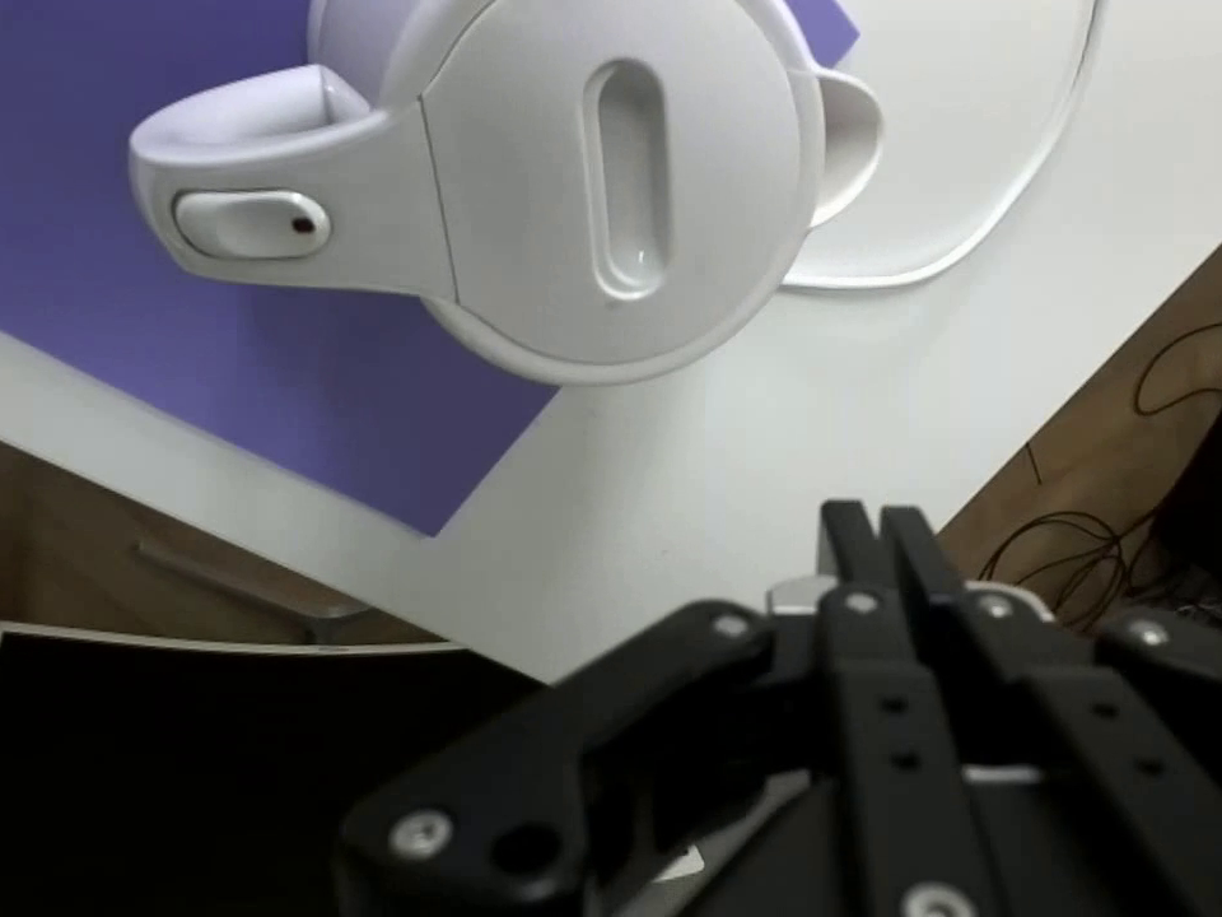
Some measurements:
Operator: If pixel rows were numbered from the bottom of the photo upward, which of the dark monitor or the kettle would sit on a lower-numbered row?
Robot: the dark monitor
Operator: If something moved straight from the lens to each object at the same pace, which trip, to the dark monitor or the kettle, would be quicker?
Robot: the kettle
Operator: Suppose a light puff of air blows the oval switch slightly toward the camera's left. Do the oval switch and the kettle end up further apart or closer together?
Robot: further apart
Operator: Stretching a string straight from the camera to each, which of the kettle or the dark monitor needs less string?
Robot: the kettle
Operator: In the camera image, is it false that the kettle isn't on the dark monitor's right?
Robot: yes
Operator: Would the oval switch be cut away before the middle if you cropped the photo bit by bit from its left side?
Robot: yes
